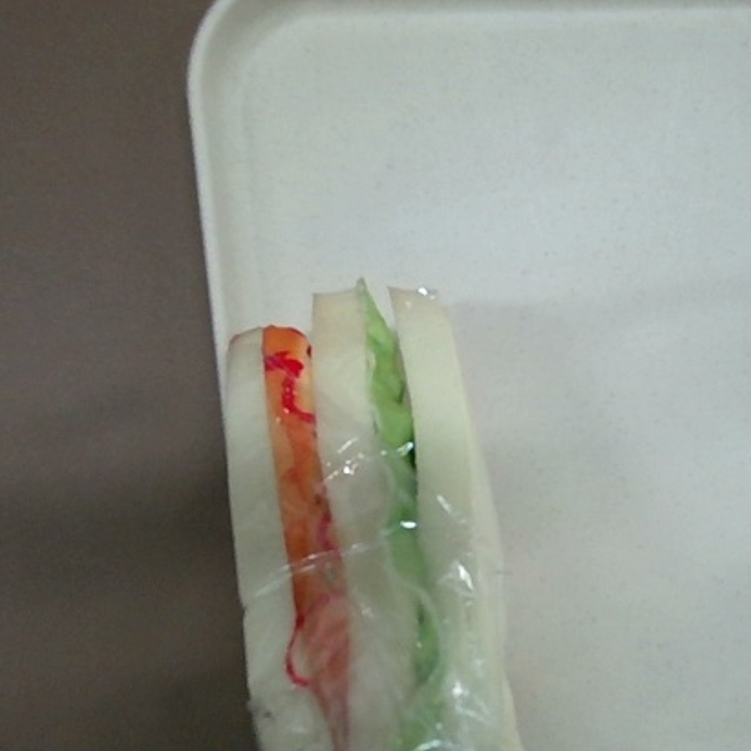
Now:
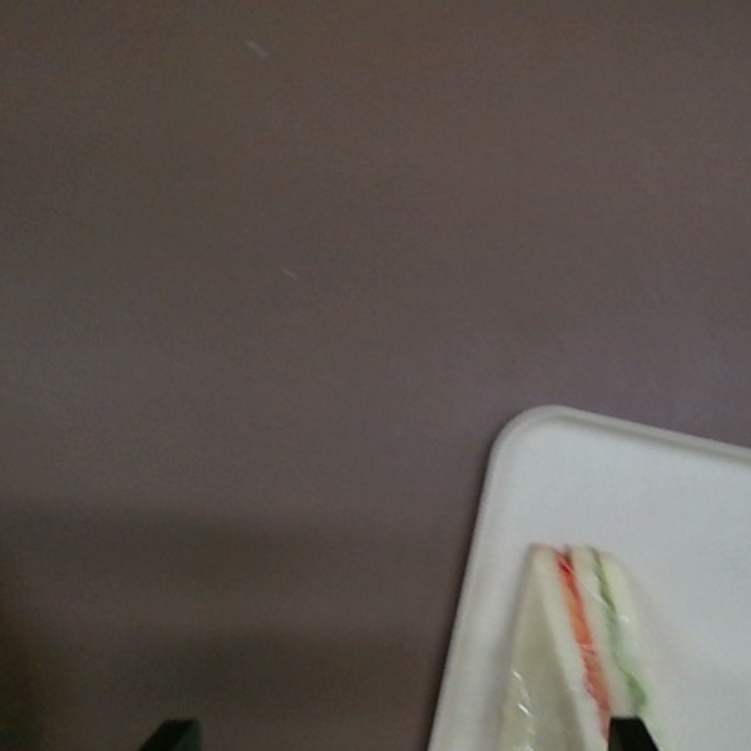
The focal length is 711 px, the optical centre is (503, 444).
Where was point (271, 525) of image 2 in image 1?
out of view
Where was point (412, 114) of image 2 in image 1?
out of view
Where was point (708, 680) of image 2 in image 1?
[732, 430]
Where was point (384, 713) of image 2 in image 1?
[178, 634]
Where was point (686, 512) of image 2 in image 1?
[618, 136]
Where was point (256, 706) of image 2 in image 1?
out of view
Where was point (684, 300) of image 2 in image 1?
out of view
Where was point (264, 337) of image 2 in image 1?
out of view
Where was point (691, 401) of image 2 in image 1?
out of view
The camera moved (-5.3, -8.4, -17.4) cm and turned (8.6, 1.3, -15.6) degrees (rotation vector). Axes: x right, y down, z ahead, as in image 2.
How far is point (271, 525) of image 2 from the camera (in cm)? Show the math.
Same point in image 1: out of view, so can't triangulate
Estimated depth ≈ 36.8 cm
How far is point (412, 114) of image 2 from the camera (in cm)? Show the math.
Same point in image 1: out of view, so can't triangulate
Estimated depth ≈ 38.5 cm
